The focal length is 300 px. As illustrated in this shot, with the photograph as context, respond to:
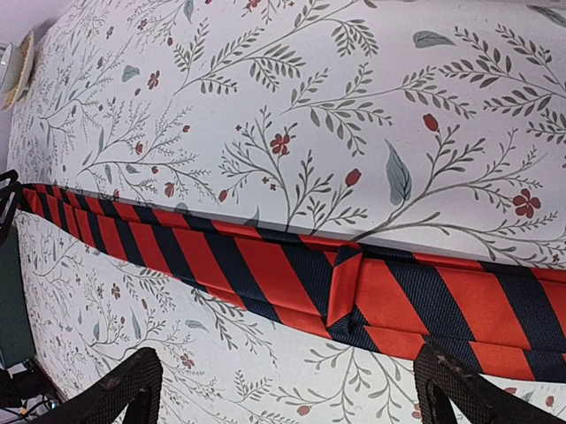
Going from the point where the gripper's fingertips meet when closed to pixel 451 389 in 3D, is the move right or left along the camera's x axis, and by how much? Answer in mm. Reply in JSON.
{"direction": "right", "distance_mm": 47}

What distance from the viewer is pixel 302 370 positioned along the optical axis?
16.9 cm

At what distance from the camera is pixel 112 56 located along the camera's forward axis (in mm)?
263

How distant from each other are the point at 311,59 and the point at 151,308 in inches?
8.90

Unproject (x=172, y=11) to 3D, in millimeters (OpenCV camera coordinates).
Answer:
(-101, -180, 220)

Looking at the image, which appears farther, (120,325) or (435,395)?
(120,325)

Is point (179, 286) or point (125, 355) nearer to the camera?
point (179, 286)

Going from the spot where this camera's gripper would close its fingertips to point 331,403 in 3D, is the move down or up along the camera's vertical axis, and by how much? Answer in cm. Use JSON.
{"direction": "down", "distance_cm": 6.8}

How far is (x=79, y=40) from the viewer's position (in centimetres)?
31.4

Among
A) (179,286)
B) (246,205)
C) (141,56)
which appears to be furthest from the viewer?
(141,56)

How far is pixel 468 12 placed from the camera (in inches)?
4.74

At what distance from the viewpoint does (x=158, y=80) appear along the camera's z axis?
8.80 inches

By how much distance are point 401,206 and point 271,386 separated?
0.142 metres

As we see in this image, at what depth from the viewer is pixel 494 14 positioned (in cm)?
11.3

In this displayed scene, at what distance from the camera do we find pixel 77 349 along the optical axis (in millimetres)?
319

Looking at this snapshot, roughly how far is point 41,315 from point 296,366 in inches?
19.65

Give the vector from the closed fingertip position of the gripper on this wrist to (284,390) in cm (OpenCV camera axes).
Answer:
(-0.2, 6.7, 8.2)

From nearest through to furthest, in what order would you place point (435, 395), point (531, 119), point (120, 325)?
point (435, 395) < point (531, 119) < point (120, 325)

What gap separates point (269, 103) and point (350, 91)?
51 millimetres

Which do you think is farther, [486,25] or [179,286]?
[179,286]

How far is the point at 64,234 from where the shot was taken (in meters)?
0.313

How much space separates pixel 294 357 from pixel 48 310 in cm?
44.3

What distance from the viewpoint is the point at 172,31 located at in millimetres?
218

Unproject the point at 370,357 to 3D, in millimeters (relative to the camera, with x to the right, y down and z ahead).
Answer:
(48, 82, 150)

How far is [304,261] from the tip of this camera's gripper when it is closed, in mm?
71

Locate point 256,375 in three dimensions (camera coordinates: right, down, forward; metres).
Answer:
(-0.019, 0.113, 0.184)

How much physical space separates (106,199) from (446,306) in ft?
0.948
